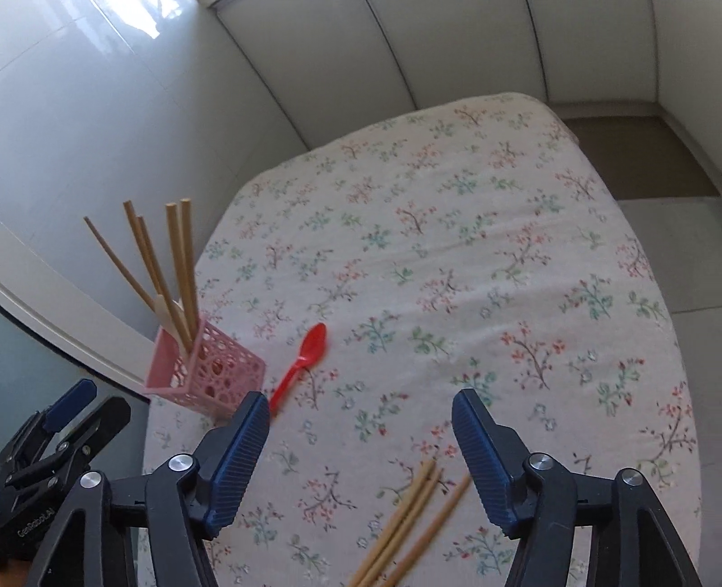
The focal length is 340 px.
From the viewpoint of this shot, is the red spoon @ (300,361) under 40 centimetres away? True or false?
true

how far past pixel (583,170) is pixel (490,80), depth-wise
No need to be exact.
42 centimetres

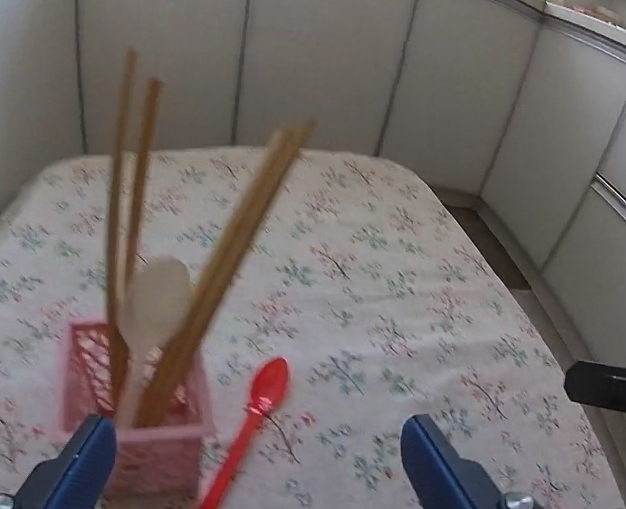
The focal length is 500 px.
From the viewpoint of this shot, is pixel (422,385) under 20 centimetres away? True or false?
false

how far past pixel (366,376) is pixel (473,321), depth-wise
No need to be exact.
9 centimetres

